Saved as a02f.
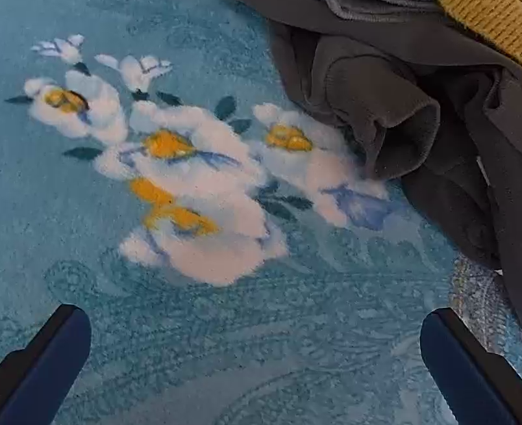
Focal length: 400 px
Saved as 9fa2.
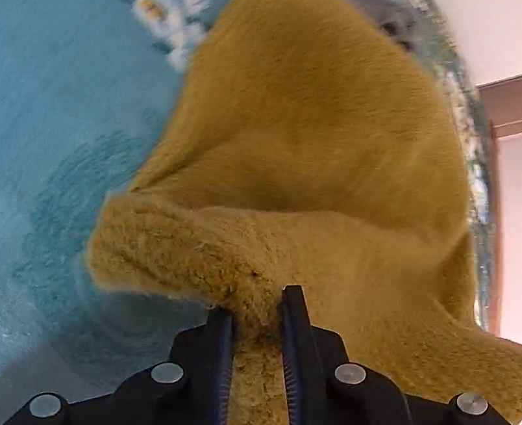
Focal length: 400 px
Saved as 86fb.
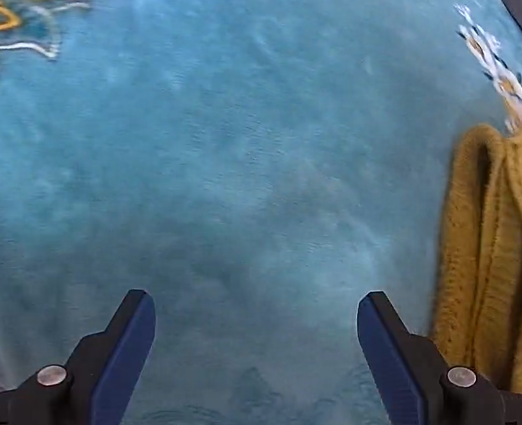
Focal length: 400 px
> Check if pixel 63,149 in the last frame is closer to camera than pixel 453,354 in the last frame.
Yes.
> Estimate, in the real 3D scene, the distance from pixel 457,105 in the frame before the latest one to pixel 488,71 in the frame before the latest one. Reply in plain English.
In the real scene, pixel 457,105 in the frame before the latest one and pixel 488,71 in the frame before the latest one are separated by 31.5 inches, point to point.
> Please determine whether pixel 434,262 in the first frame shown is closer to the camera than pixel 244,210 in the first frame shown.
No.
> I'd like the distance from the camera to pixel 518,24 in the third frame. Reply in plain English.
The camera sees pixel 518,24 in the third frame at a depth of 18.6 inches.
